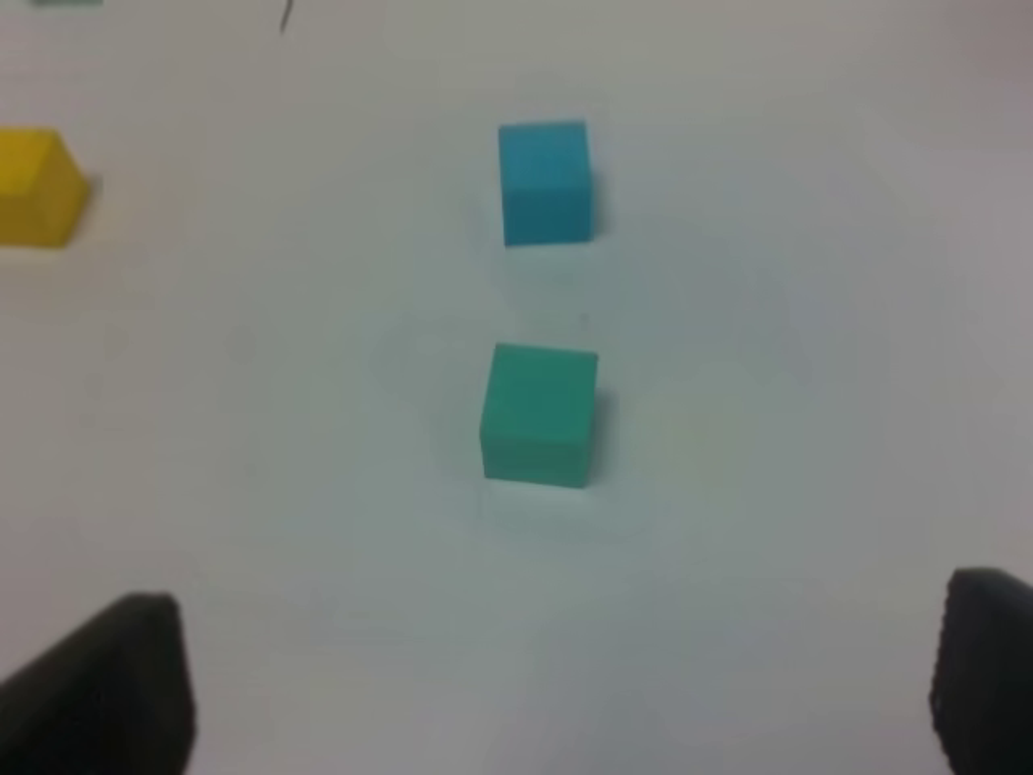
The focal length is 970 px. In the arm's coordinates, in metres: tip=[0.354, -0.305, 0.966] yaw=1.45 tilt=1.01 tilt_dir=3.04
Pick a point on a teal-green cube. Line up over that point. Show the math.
Teal-green cube: at (539, 402)
Spot straight below the gripper: below the picture
Offset right in the picture ≈ 0.000 m
Offset up in the picture ≈ 0.158 m
Picture right, in the arm's axes = (cos(yaw), sin(yaw)) = (cos(1.45), sin(1.45)) = (0.121, 0.993)
Picture up, in the arm's axes = (-sin(yaw), cos(yaw)) = (-0.993, 0.121)
Move = offset right · picture right + offset up · picture up = 0.000 · (0.121, 0.993) + 0.158 · (-0.993, 0.121) = (-0.157, 0.019) m
Goal = tip + move = (0.354, -0.305) + (-0.157, 0.019) = (0.197, -0.286) m
Length of the move = √((-0.157)² + 0.019²) = 0.158 m
Lined up already (within 0.02 m)? 0.158 ≥ 0.02, so no
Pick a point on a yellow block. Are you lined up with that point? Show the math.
Yellow block: at (44, 192)
Spot straight below the gripper: below the picture
Offset right in the picture ≈ -0.218 m
Offset up in the picture ≈ 0.284 m
Picture right, in the arm's axes = (cos(yaw), sin(yaw)) = (cos(1.45), sin(1.45)) = (0.121, 0.993)
Picture up, in the arm's axes = (-sin(yaw), cos(yaw)) = (-0.993, 0.121)
Move = offset right · picture right + offset up · picture up = -0.218 · (0.121, 0.993) + 0.284 · (-0.993, 0.121) = (-0.308, -0.182) m
Goal = tip + move = (0.354, -0.305) + (-0.308, -0.182) = (0.046, -0.487) m
Length of the move = √((-0.308)² + (-0.182)²) = 0.358 m
Lined up (within 0.02 m)? 0.358 ≥ 0.02, so no
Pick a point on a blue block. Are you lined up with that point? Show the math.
Blue block: at (543, 157)
Spot straight below the gripper: below the picture
Offset right in the picture ≈ 0.004 m
Offset up in the picture ≈ 0.285 m
Picture right, in the arm's axes = (cos(yaw), sin(yaw)) = (cos(1.45), sin(1.45)) = (0.121, 0.993)
Picture up, in the arm's axes = (-sin(yaw), cos(yaw)) = (-0.993, 0.121)
Move = offset right · picture right + offset up · picture up = 0.004 · (0.121, 0.993) + 0.285 · (-0.993, 0.121) = (-0.283, 0.038) m
Goal = tip + move = (0.354, -0.305) + (-0.283, 0.038) = (0.071, -0.267) m
Length of the move = √((-0.283)² + 0.038²) = 0.286 m
Lined up (within 0.02 m)? 0.286 ≥ 0.02, so no
